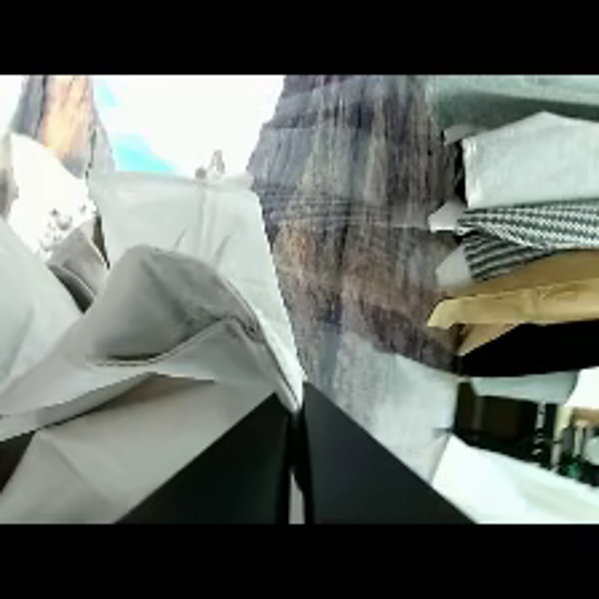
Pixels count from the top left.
1. Order pixel (242, 172) and pixel (530, 129) by distance to the camera: which is closest?
Of pixel (242, 172) and pixel (530, 129), the one in front from the camera's view is pixel (242, 172).
2. I need the depth offset of pixel (426, 324) relative to pixel (359, 330), please. I need it in millimetres.
Seen from the camera, pixel (426, 324) lies further off than pixel (359, 330) by about 187 mm.
3. Tell me how far into the scene pixel (314, 220) sits, measured from the camera. I need it in millimetres.
The distance from the camera to pixel (314, 220) is 686 mm.
